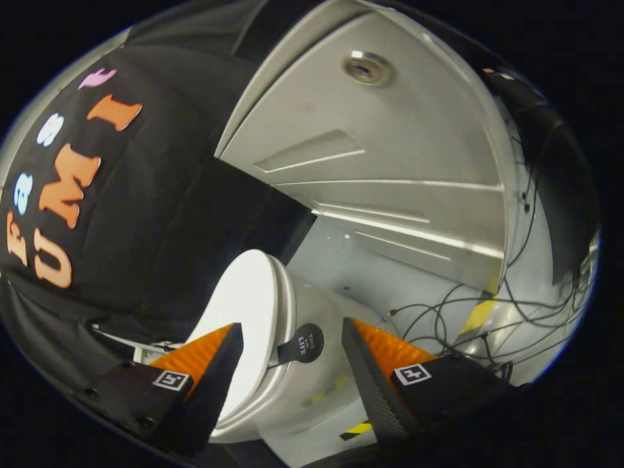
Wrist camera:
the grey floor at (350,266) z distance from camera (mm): 698
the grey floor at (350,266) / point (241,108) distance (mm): 625
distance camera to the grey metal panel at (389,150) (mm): 132
